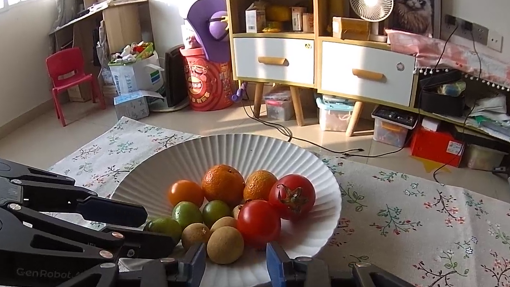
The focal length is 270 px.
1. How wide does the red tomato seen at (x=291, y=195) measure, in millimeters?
~35 mm
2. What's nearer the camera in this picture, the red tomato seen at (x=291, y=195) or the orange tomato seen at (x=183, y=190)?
The red tomato
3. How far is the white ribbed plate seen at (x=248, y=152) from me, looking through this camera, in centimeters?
~30.5 cm
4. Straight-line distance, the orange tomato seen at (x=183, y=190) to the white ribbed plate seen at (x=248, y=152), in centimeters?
~9.3 cm
